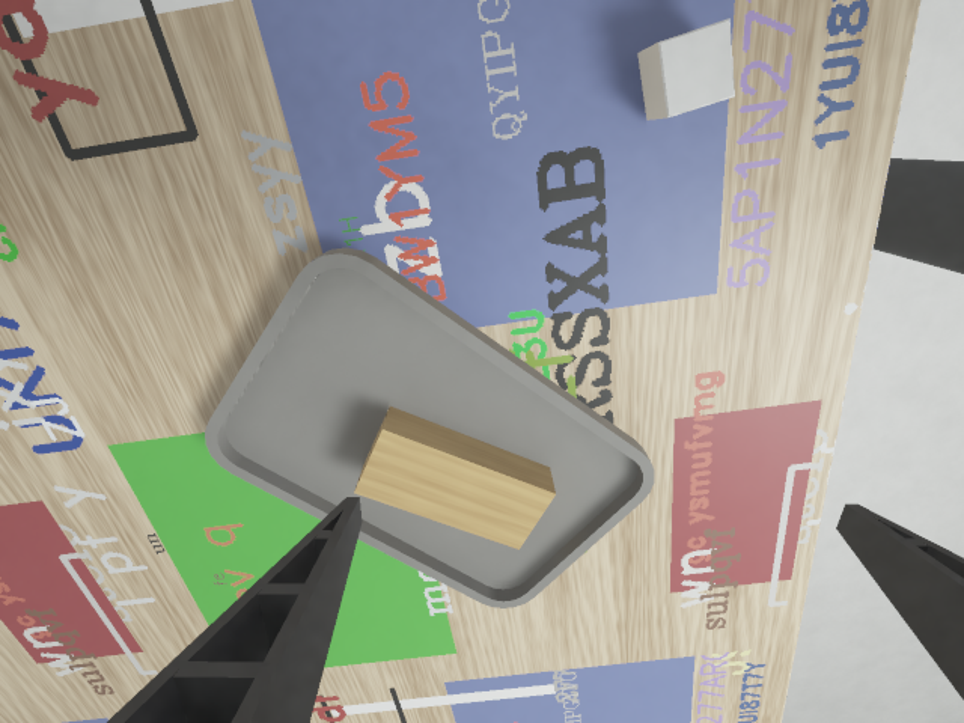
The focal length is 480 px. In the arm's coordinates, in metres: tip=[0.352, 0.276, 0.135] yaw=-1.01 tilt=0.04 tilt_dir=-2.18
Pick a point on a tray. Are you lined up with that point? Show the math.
Tray: at (437, 374)
Where the gripper would land: (541, 334)
Error right in the image ≈ -0.044 m
Error up in the image ≈ -0.018 m
Image right, in the arm's axes = (cos(yaw), sin(yaw)) = (cos(-1.01), sin(-1.01)) = (0.532, -0.847)
Image up, in the arm's axes = (-sin(yaw), cos(yaw)) = (0.847, 0.532)
Move = error right × image right + error up × image up = -0.044 × (0.532, -0.847) + (-0.018) × (0.847, 0.532) = (-0.039, 0.028) m
New position = tip + move = (0.352, 0.276) + (-0.039, 0.028) = (0.313, 0.304) m
Distance to move = √((-0.039)² + 0.028²) = 0.048 m
Lined up (within 0.02 m)? 0.048 ≥ 0.02, so no
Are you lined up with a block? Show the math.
Block: at (455, 479)
Where the gripper would land: (541, 334)
Error right in the image ≈ -0.036 m
Error up in the image ≈ -0.060 m
Image right, in the arm's axes = (cos(yaw), sin(yaw)) = (cos(-1.01), sin(-1.01)) = (0.532, -0.847)
Image up, in the arm's axes = (-sin(yaw), cos(yaw)) = (0.847, 0.532)
Move = error right × image right + error up × image up = -0.036 × (0.532, -0.847) + (-0.060) × (0.847, 0.532) = (-0.070, -0.001) m
New position = tip + move = (0.352, 0.276) + (-0.070, -0.001) = (0.282, 0.275) m
Distance to move = √((-0.070)² + (-0.001)²) = 0.070 m
Lined up (within 0.02 m)? 0.070 ≥ 0.02, so no
